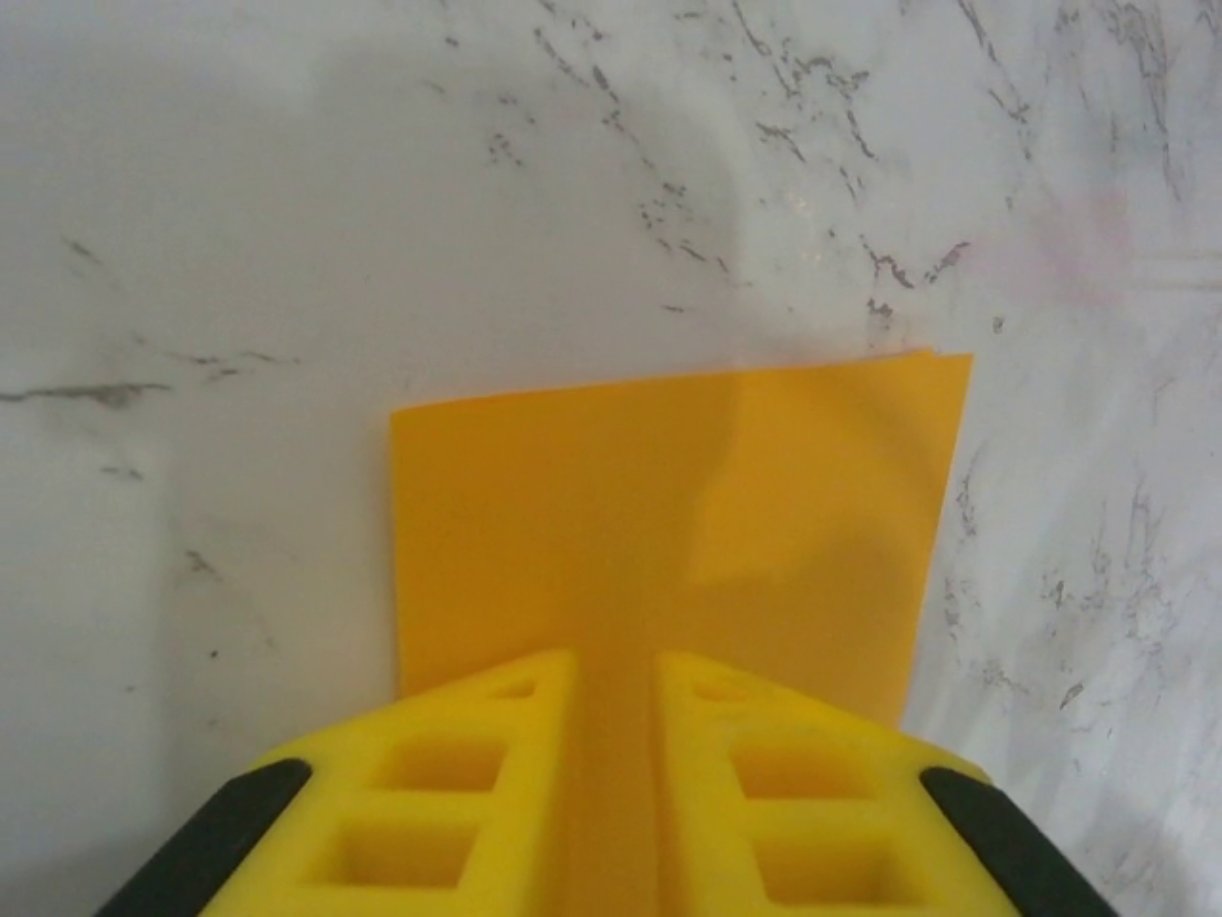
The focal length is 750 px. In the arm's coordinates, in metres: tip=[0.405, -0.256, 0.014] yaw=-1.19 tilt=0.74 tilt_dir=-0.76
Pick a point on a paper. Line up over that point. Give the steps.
Paper: at (669, 497)
Going straight down, the gripper lands at: (607, 682)
Error right in the picture: about 0.010 m
Error up in the picture: about 0.023 m
Picture right, in the arm's axes = (cos(yaw), sin(yaw)) = (cos(-1.19), sin(-1.19)) = (0.372, -0.928)
Picture up, in the arm's axes = (-sin(yaw), cos(yaw)) = (0.928, 0.372)
Move = error right * picture right + error up * picture up = 0.010 * (0.372, -0.928) + 0.023 * (0.928, 0.372) = (0.025, -0.001) m
Target = tip + move = (0.405, -0.256) + (0.025, -0.001) = (0.430, -0.257) m
Distance to move = sqrt(0.025^2 + (-0.001)^2) = 0.025 m
Already lined up (within 0.02 m)? 0.025 >= 0.02, so no
